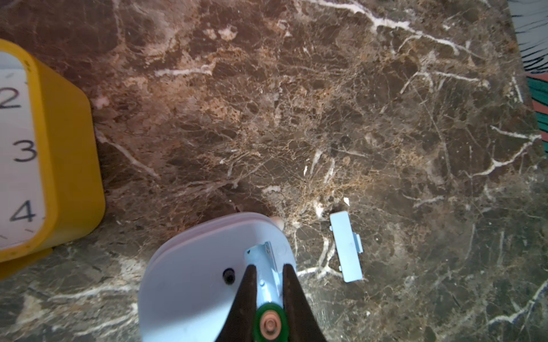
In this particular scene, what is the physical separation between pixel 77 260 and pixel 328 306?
188mm

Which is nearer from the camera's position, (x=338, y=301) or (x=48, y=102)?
(x=48, y=102)

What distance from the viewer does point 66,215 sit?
0.096 meters

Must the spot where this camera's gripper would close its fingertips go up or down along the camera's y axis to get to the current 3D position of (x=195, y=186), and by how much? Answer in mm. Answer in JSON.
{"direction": "up", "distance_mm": 36}

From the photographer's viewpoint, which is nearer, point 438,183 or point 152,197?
point 152,197

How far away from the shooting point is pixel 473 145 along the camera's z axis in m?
0.245

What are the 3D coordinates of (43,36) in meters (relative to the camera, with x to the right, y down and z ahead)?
(-0.153, -0.082, 0.130)

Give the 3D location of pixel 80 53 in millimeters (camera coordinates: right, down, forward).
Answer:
(-133, -74, 135)

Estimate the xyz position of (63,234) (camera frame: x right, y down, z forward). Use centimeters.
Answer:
(-10.5, 3.3, 9.8)

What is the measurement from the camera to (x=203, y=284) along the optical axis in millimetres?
106

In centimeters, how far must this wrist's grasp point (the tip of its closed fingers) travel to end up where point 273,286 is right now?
2.8

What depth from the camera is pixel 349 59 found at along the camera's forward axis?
0.665 ft

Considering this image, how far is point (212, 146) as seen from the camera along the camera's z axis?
15.3 centimetres

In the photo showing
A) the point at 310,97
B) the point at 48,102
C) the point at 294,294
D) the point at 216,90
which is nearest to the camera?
the point at 294,294

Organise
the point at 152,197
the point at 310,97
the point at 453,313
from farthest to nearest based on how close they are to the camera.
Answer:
1. the point at 453,313
2. the point at 310,97
3. the point at 152,197

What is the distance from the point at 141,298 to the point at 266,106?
0.148 meters

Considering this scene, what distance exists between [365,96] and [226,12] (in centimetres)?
15.5

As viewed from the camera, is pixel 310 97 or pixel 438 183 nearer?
pixel 310 97

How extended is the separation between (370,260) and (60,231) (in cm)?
22.5

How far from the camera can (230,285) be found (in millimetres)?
109

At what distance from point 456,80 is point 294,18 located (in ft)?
0.753

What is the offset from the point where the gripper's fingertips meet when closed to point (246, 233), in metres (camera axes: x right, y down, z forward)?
(-0.014, -0.012, 0.020)

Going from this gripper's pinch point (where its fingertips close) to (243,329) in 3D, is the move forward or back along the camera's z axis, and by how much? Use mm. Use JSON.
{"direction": "back", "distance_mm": 36}

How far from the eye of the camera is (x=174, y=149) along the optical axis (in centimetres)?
14.5

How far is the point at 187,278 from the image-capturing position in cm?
10.4

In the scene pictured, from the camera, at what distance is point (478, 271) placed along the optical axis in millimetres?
223

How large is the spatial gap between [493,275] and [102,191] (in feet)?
1.327
